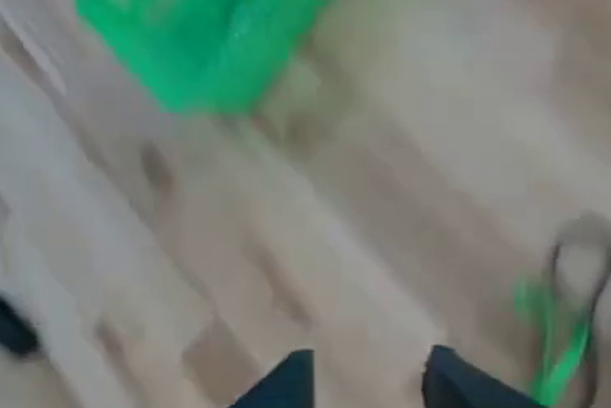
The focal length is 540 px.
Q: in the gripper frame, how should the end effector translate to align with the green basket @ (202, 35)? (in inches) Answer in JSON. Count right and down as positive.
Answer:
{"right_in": -3.3, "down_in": -3.1}
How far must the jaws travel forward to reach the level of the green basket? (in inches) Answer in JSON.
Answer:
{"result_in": 10.0}
